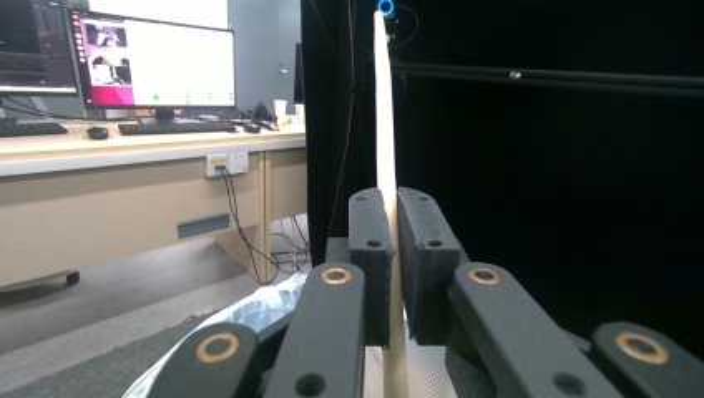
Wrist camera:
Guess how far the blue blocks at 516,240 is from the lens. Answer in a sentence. I can't tell, because I don't see any blue blocks.
Measure the spot at pixel 545,267 to the spot at pixel 7,244, straight line. Tell me briefly. Close to 159.3 cm.
What's the z-distance of the spot at pixel 595,128 from the camera? Tell me briefly. It's roughly 89.2 cm from the lens.
Give a pixel on the desk, and its distance along the optical axis in cm. 123,165, 120.5 cm
